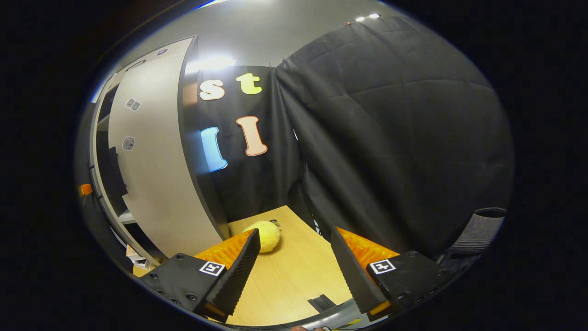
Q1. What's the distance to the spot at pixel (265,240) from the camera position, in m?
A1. 0.522 metres

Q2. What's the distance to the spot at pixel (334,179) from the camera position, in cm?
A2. 80.7 centimetres

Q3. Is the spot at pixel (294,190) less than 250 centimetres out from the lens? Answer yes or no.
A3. Yes

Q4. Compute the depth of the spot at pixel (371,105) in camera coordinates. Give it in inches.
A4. 21.3 inches

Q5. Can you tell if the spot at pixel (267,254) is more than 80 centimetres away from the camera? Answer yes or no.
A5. No

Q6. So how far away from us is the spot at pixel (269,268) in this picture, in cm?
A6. 45.2 centimetres

